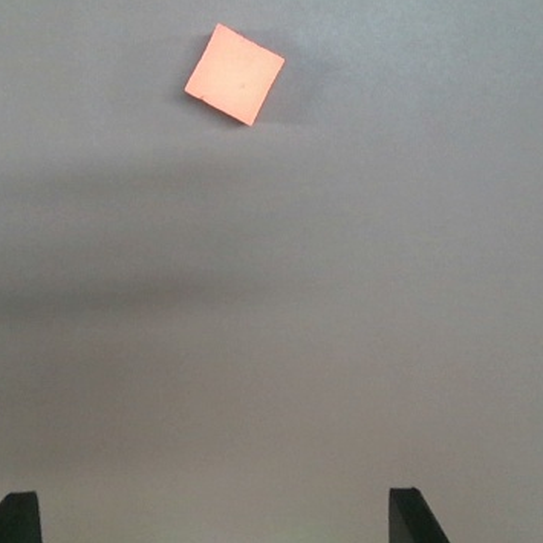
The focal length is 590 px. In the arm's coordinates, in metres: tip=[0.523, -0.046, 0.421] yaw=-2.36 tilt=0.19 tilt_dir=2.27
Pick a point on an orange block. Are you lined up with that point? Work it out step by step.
Orange block: pixel (236, 74)
Where the gripper would land: (245, 210)
Gap right in the picture ≈ -0.005 m
Gap up in the picture ≈ 0.123 m
Picture right, in the arm's axes = (cos(yaw), sin(yaw)) = (cos(-2.36), sin(-2.36)) = (-0.710, -0.704)
Picture up, in the arm's axes = (-sin(yaw), cos(yaw)) = (0.704, -0.710)
Move = gap right * picture right + gap up * picture up = -0.005 * (-0.710, -0.704) + 0.123 * (0.704, -0.710) = (0.090, -0.084) m
New position = tip + move = (0.523, -0.046) + (0.090, -0.084) = (0.613, -0.130) m
Distance to move = sqrt(0.090^2 + (-0.084)^2) = 0.123 m
Lined up (within 0.02 m)? 0.123 >= 0.02, so no
